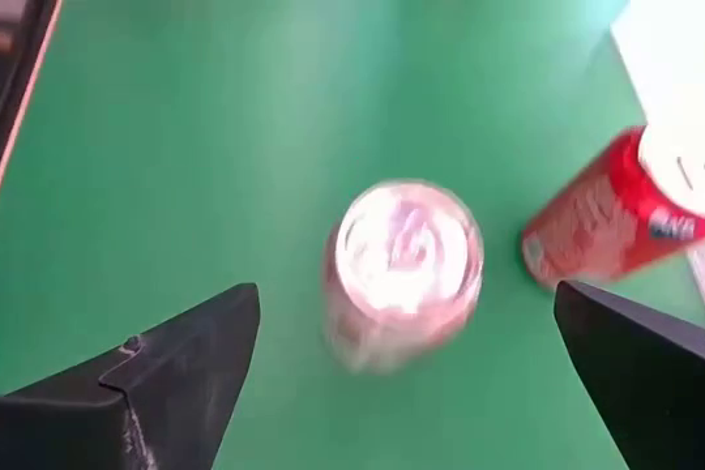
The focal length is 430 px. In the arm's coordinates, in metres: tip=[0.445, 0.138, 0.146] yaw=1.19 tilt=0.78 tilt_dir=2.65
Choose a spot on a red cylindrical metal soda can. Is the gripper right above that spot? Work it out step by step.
Red cylindrical metal soda can: at (659, 193)
Where the gripper would land: (368, 374)
Gap right in the picture ≈ 0.122 m
Gap up in the picture ≈ 0.067 m
Picture right, in the arm's axes = (cos(yaw), sin(yaw)) = (cos(1.19), sin(1.19)) = (0.372, 0.928)
Picture up, in the arm's axes = (-sin(yaw), cos(yaw)) = (-0.928, 0.372)
Move = gap right · picture right + gap up · picture up = 0.122 · (0.372, 0.928) + 0.067 · (-0.928, 0.372) = (-0.017, 0.138) m
New position = tip + move = (0.445, 0.138) + (-0.017, 0.138) = (0.428, 0.276) m
Length of the move = √((-0.017)² + 0.138²) = 0.139 m
Lined up (within 0.02 m)? 0.139 ≥ 0.02, so no
